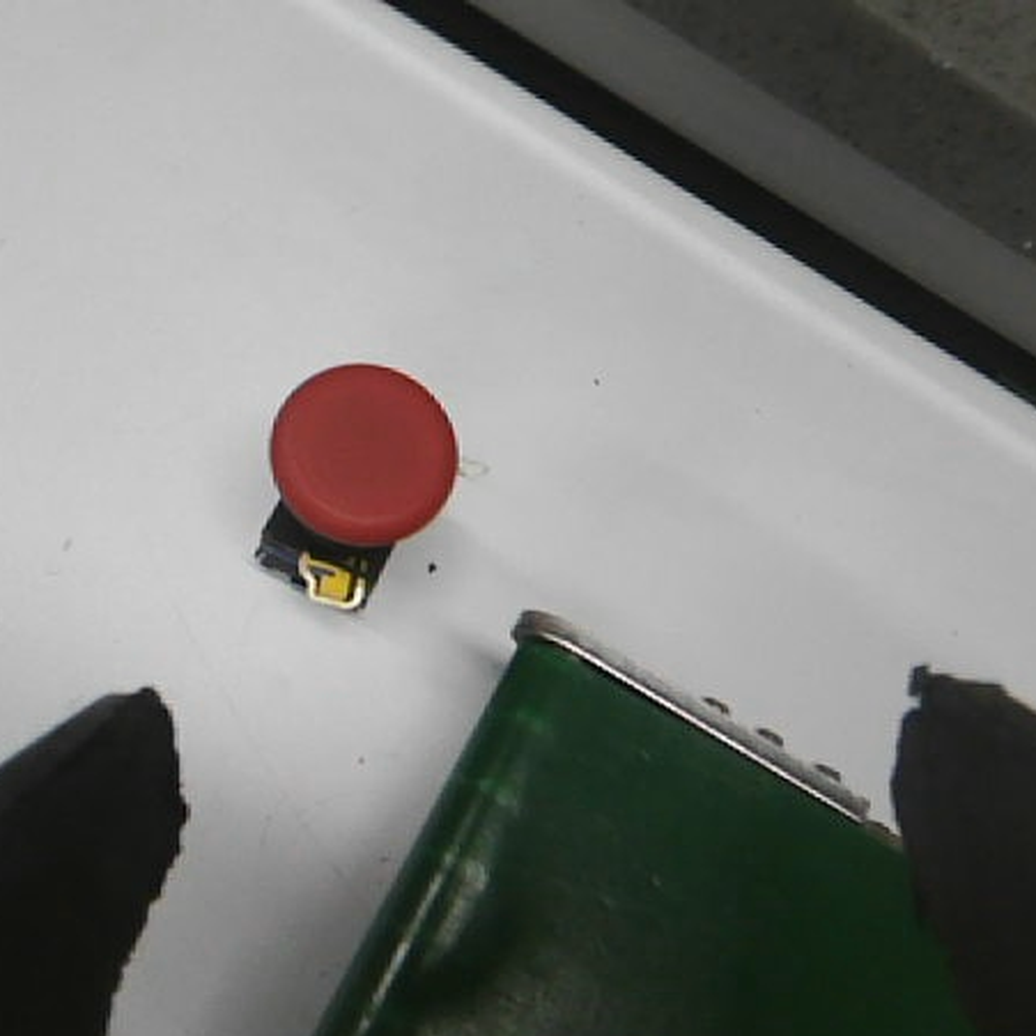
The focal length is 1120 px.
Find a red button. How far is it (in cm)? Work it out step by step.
Position in the image: (364, 449)
Opposite edges: (272, 454), (455, 454)
Apparent span = 455 - 272 = 183 px
Physical span: about 3.7 cm
Depth = focal length * physical span / apparent span = 1120 * 3.7 / 183 = 22.6 cm
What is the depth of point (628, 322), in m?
0.341
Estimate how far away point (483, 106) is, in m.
0.349
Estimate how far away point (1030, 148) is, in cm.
27.9
